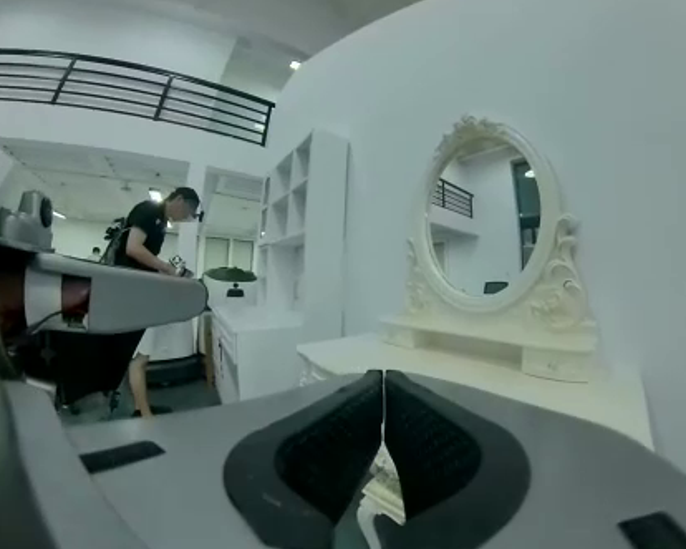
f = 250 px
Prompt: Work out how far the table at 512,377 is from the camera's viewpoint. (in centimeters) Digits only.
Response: 50.7

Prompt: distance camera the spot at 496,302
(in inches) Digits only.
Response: 26.7

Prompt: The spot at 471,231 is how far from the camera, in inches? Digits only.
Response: 32.0

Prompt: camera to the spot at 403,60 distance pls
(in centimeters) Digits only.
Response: 107.4

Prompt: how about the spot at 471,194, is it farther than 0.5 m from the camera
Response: Yes.

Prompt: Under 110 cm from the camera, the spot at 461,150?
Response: Yes.

